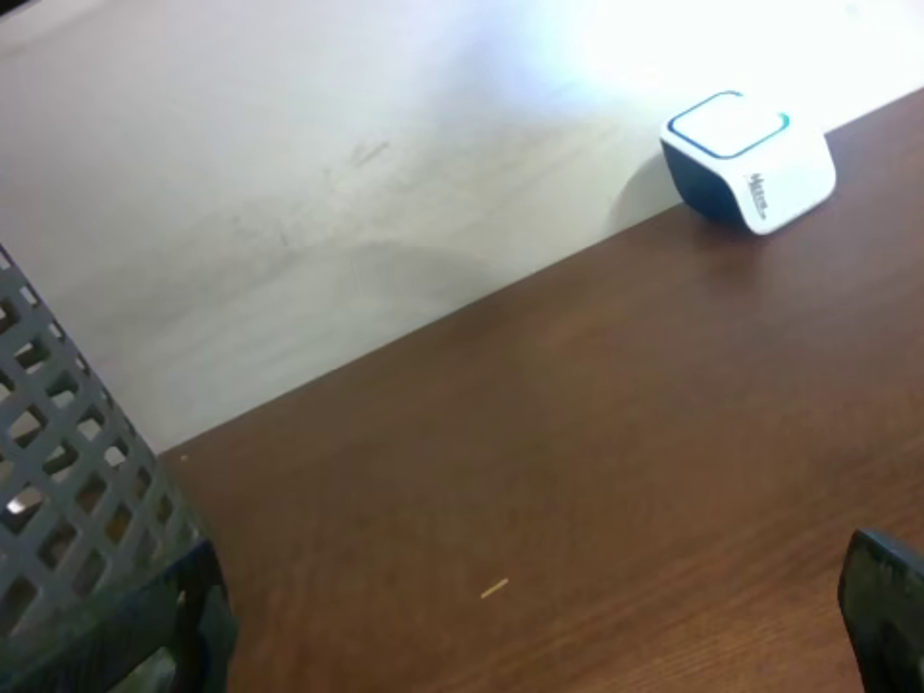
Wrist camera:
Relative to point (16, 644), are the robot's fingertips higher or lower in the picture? higher
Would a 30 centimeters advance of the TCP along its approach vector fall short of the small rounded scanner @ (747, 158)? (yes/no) yes
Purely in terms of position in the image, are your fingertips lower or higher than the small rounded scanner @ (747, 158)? lower
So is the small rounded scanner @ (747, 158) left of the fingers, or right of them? right
